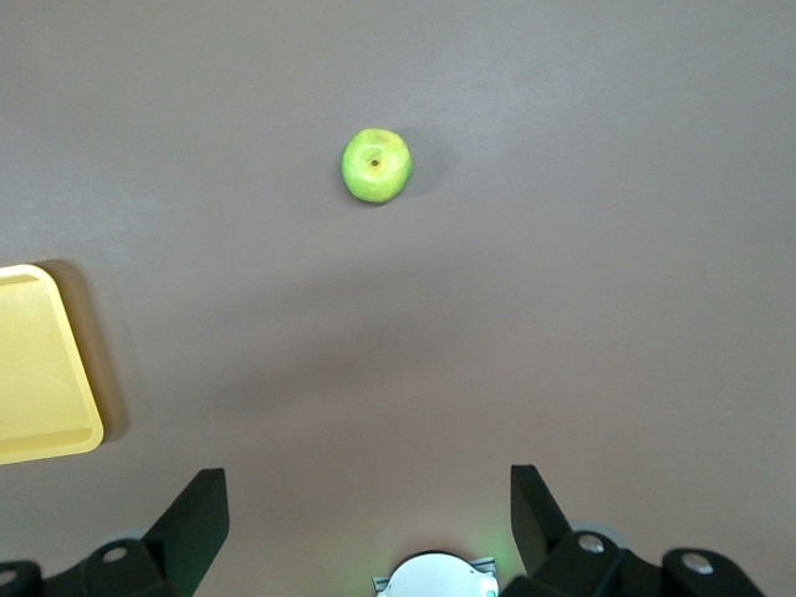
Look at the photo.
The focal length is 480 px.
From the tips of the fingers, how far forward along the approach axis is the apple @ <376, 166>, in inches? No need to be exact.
15
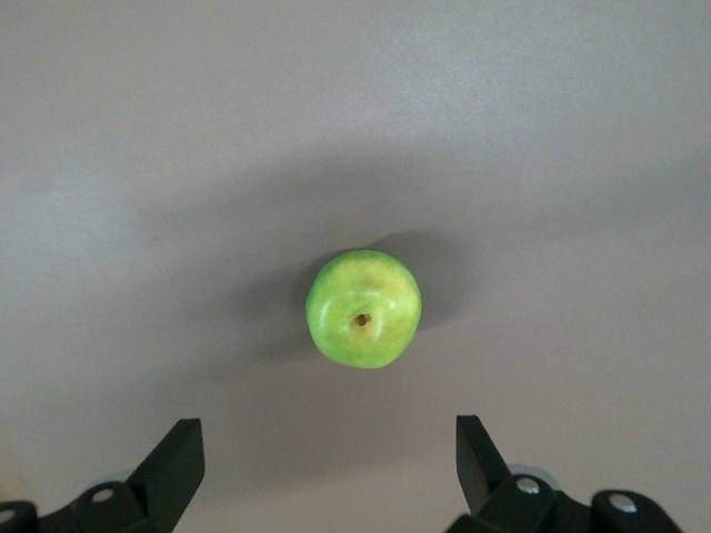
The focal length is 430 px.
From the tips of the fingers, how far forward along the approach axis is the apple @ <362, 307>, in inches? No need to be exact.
5
